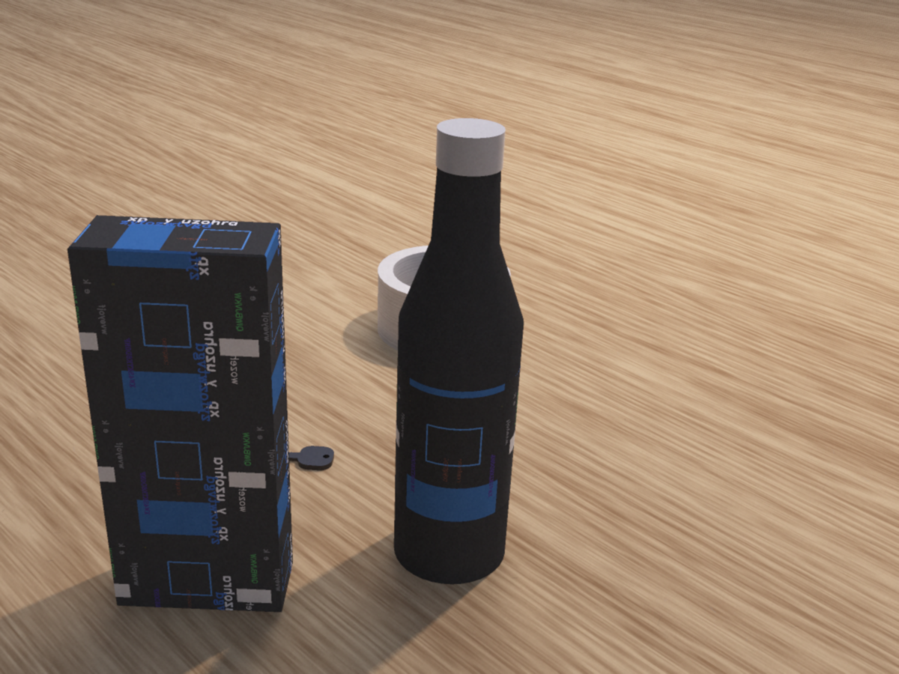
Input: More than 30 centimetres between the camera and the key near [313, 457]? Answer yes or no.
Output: yes
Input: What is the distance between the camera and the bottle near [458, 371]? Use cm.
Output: 47.6 centimetres
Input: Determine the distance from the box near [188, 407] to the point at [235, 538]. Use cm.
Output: 7.3 centimetres
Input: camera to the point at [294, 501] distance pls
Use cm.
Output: 59.0 centimetres
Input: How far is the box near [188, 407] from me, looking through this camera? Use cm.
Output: 45.6 centimetres
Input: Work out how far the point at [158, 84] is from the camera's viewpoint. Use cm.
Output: 138.7 centimetres
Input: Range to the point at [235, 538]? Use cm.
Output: 48.9 centimetres
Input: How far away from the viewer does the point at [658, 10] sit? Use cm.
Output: 203.2 centimetres
